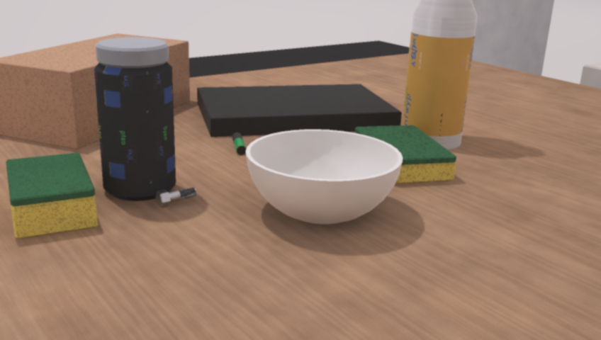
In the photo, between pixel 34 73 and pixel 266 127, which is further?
pixel 266 127

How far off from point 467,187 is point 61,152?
1.282 ft

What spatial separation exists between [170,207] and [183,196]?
0.050 feet

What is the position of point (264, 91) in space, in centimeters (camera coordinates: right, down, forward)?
(-4.5, -10.0, 81.2)

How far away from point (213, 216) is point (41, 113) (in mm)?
254

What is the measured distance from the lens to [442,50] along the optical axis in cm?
64.7

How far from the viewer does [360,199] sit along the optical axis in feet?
1.527

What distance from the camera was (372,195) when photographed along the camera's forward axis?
0.470 meters

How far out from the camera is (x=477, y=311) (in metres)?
0.392

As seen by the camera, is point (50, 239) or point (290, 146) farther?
point (290, 146)

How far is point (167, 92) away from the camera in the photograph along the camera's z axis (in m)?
0.511

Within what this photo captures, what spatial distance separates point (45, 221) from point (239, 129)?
0.279 meters

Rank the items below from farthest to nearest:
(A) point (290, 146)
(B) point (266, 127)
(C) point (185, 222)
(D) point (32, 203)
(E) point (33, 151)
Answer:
(B) point (266, 127)
(E) point (33, 151)
(A) point (290, 146)
(C) point (185, 222)
(D) point (32, 203)

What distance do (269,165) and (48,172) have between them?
0.174 m

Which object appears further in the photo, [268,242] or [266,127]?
[266,127]

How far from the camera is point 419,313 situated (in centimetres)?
38.8

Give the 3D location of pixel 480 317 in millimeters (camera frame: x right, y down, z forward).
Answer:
(108, 88, 386)

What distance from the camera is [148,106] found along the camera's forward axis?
500mm

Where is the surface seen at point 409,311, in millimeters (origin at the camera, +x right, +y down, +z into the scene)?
(66, 85, 389)

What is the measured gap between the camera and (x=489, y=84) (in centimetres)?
99.6

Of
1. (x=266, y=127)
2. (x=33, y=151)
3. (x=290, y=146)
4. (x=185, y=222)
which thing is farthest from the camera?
(x=266, y=127)

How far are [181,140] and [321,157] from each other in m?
0.187

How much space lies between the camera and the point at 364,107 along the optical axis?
75.4 cm
